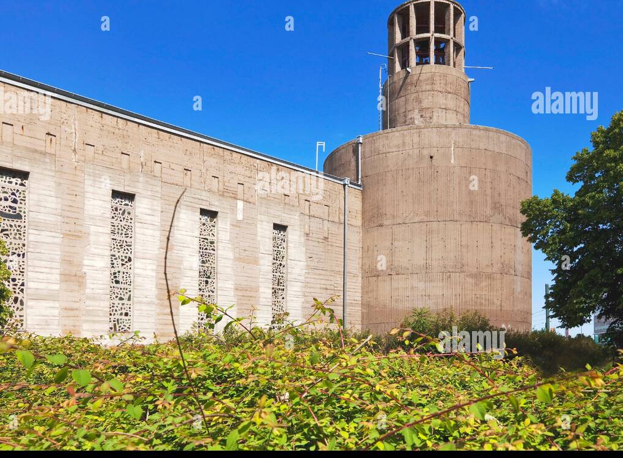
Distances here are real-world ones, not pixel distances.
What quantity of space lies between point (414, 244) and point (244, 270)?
11.4m

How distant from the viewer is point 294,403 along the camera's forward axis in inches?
139

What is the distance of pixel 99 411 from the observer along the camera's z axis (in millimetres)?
3799

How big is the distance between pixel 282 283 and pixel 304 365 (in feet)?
97.1

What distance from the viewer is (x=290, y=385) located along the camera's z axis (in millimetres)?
3538

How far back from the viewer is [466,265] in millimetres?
35687

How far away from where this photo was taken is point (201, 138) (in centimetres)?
2925

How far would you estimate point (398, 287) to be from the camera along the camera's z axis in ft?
119

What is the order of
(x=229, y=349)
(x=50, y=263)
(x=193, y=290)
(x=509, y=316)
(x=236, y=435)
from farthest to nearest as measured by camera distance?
(x=509, y=316) > (x=193, y=290) > (x=50, y=263) > (x=229, y=349) > (x=236, y=435)

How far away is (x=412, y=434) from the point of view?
2830mm

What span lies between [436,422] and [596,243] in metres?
23.9

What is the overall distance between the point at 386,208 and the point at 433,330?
891 centimetres

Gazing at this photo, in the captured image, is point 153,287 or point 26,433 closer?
point 26,433

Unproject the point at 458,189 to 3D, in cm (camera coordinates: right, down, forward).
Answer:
(906, -243, 3651)

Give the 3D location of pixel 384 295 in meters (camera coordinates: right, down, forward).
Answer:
(4.49, 4.07, 36.54)

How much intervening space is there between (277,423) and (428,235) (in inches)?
1338

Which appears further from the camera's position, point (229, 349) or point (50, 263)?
point (50, 263)

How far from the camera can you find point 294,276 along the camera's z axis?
33955 mm

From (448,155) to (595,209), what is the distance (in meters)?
12.9

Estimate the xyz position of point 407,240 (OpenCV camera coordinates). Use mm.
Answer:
(5911, 671, 36647)

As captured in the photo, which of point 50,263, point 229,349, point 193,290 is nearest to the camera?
point 229,349

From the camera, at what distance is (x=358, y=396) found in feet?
13.0

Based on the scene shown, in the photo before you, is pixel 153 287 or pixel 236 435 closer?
pixel 236 435
